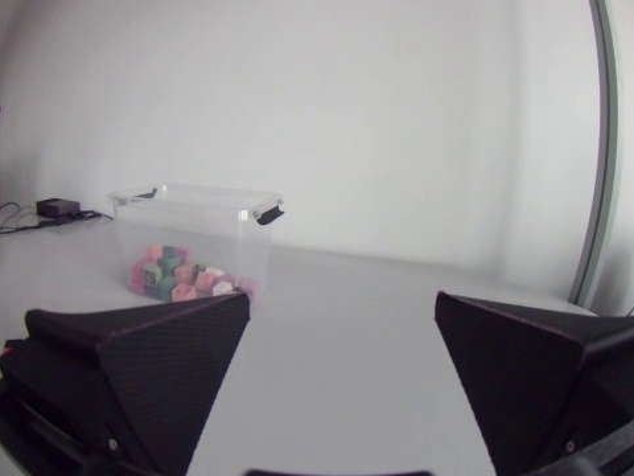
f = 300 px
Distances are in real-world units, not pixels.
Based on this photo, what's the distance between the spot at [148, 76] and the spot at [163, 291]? 0.781 m
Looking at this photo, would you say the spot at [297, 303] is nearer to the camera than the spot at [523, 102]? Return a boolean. true
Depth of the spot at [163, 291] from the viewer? 0.456 m
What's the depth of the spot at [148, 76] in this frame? 0.795 m
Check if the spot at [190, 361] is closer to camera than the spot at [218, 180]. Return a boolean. true
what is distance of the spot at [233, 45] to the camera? 0.731 m
